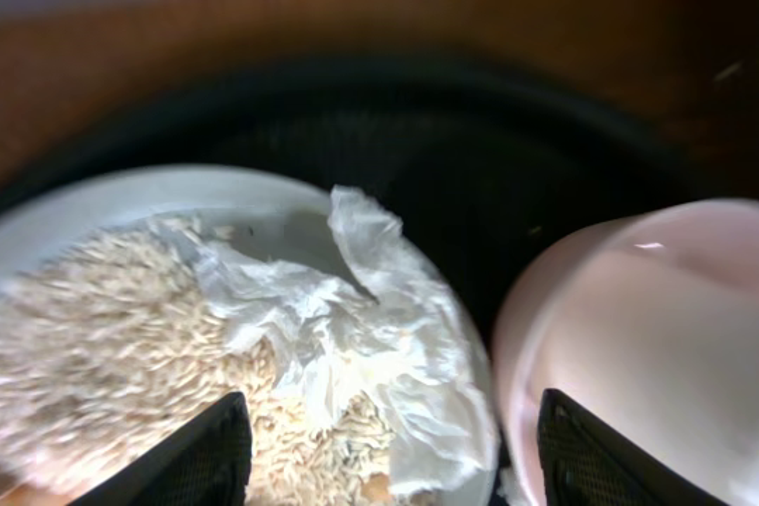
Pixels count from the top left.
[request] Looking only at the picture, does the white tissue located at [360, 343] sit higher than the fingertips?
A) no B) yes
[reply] B
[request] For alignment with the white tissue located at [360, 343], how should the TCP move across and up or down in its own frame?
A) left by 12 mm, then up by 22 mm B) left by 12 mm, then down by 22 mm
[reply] B
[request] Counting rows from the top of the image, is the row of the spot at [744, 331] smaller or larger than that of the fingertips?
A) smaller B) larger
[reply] A
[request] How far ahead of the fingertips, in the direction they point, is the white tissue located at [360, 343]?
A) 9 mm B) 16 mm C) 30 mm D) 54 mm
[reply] D
